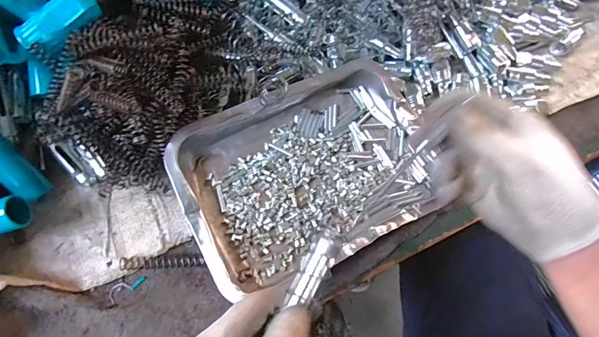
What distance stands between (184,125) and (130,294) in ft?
0.538

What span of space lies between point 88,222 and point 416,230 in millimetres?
326

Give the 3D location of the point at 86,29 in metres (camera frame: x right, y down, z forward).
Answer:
(-0.184, -0.120, 0.307)

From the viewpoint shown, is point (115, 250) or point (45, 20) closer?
point (45, 20)

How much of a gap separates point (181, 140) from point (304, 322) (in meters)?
0.213

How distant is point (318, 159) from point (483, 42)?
0.248 metres

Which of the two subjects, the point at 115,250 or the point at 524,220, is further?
the point at 115,250

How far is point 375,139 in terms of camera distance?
39.3 cm

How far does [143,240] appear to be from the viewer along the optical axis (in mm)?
343

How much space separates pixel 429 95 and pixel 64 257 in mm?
419

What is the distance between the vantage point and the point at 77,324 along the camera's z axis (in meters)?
0.316

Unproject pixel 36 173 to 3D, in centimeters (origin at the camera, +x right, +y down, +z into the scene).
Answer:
(-25.6, 0.5, 34.6)

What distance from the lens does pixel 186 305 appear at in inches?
12.69

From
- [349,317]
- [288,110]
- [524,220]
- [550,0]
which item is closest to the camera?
[524,220]

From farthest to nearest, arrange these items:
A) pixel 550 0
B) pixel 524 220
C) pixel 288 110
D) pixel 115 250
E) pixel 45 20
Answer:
pixel 550 0 > pixel 288 110 > pixel 115 250 > pixel 45 20 > pixel 524 220

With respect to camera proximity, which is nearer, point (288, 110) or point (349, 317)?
point (288, 110)

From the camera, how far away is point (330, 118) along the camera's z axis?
0.397 meters

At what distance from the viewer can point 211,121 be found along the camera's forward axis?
14.15 inches

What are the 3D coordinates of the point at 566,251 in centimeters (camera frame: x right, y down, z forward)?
(18.5, 5.7, 24.6)

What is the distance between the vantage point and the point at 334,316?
2.794 feet

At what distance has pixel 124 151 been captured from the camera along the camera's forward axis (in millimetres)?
341

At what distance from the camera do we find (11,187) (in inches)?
13.02

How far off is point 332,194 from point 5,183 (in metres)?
0.309
